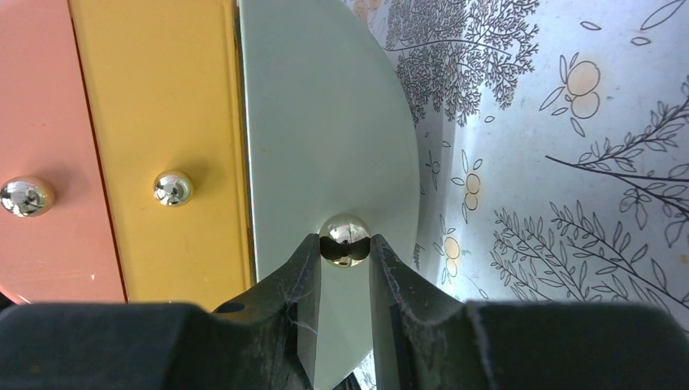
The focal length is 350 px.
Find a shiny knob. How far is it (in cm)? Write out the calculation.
Location: (27, 194)
Opposite edges: (27, 176), (27, 216)
Span in the image = 216 - 176 = 40 px
Real span ~ 2.2 cm
Depth = focal length * real span / span in the image = 350 * 2.2 / 40 = 19.3 cm
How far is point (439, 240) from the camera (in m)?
0.18
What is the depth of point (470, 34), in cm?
14.7
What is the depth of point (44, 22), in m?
0.17
